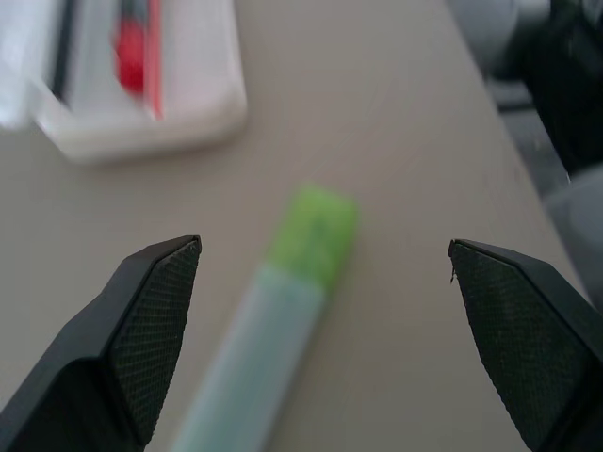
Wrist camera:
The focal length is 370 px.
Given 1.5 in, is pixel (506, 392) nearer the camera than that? No.
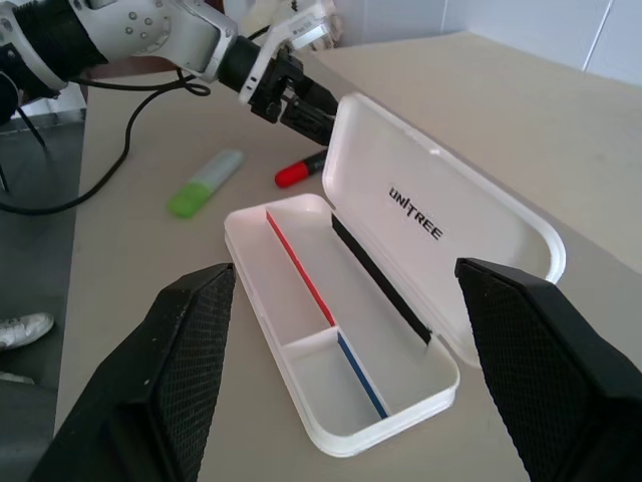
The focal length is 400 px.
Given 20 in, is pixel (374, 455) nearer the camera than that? Yes.
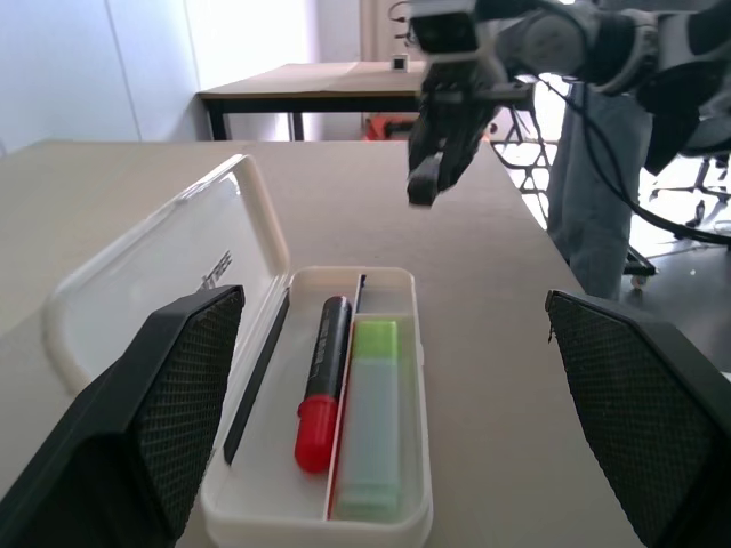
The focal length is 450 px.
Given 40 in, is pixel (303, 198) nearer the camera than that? Yes.
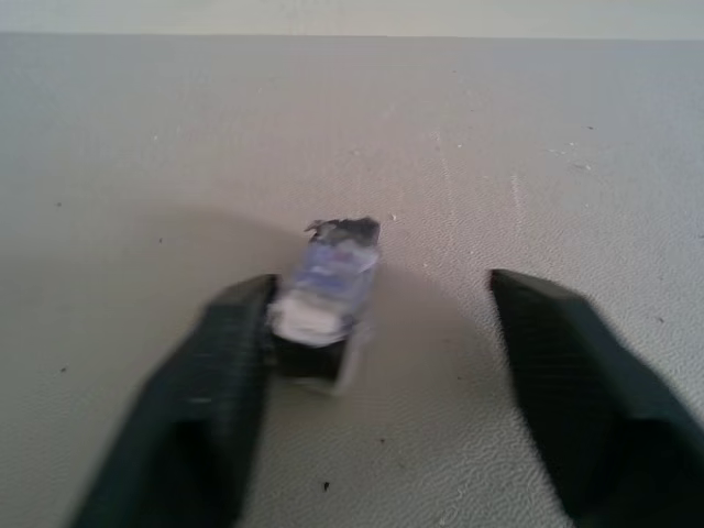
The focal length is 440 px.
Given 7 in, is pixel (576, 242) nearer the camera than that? Yes.
